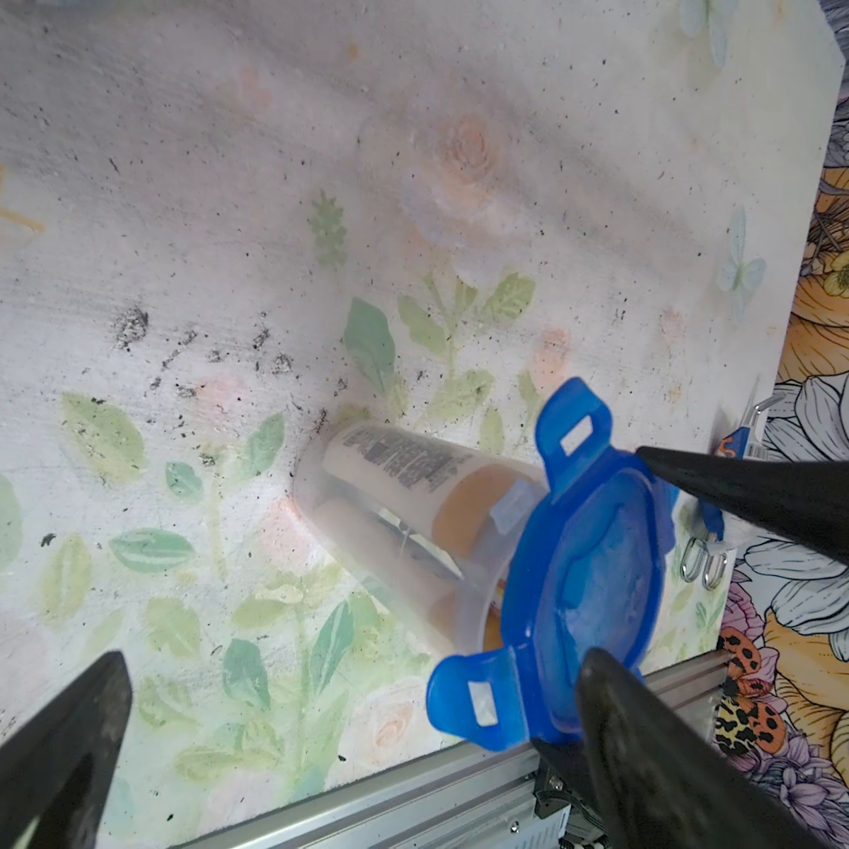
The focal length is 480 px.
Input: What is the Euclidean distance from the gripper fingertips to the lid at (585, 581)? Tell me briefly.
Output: roughly 0.085 m
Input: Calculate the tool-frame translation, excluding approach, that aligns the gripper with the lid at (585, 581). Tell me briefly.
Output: You'd move 0.069 m right and 0.021 m down.
